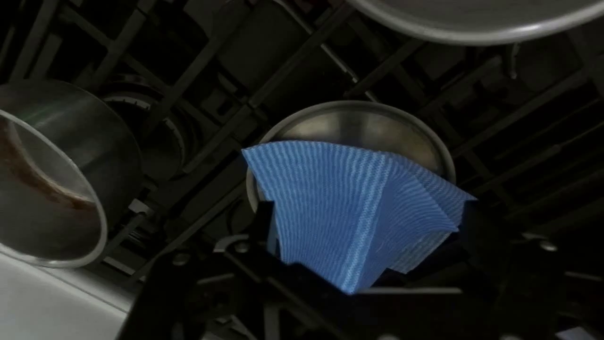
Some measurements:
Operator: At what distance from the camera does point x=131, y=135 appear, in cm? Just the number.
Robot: 29.7
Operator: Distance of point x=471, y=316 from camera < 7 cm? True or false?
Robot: false
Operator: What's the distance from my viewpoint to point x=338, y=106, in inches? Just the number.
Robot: 10.8
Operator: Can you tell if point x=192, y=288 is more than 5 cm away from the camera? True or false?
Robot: true
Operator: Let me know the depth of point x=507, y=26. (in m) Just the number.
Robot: 0.152
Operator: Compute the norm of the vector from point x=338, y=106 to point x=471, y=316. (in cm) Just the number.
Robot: 20.7
